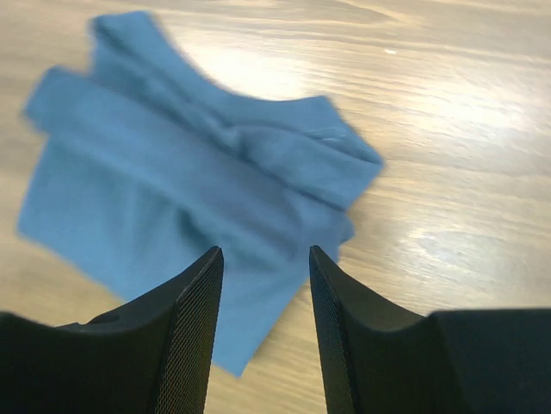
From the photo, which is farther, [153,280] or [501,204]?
[153,280]

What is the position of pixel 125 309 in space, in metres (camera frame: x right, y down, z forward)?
(-0.037, 0.024, 0.083)

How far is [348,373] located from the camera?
0.230 ft

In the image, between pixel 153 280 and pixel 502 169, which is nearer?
pixel 502 169

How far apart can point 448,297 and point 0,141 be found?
40.6cm

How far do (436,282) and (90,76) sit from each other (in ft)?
1.025

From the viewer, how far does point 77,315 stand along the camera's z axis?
1.130 feet

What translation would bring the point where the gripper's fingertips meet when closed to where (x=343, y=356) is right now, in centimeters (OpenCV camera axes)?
(2.0, 1.3, -7.4)

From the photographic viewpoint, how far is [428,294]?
0.251 m

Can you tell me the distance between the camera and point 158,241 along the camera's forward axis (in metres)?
0.266

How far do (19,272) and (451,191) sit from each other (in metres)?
0.411

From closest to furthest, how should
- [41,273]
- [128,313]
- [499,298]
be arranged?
[128,313], [499,298], [41,273]

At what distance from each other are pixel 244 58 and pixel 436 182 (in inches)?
6.27

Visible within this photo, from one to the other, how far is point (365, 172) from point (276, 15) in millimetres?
123

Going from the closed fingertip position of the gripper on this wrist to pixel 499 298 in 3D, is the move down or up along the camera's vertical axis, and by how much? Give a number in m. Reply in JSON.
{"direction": "down", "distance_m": 0.044}

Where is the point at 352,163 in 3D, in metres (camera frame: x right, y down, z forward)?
(0.053, -0.032, 0.238)

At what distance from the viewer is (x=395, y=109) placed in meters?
0.227

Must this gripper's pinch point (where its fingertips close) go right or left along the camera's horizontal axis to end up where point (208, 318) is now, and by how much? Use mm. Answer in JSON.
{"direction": "left", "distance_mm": 19}

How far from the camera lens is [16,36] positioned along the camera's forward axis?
0.280 metres

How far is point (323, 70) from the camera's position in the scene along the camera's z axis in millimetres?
232

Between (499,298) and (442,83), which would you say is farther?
(499,298)

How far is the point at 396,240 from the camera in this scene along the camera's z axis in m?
0.247

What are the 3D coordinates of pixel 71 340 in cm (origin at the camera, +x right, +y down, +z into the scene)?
(-2.7, 1.7, 4.4)

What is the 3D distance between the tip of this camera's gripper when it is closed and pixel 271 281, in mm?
104

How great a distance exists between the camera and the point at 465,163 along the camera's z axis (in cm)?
22.5

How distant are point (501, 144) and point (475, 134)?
0.056ft

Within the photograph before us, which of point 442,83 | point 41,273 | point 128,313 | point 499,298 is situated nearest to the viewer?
point 128,313
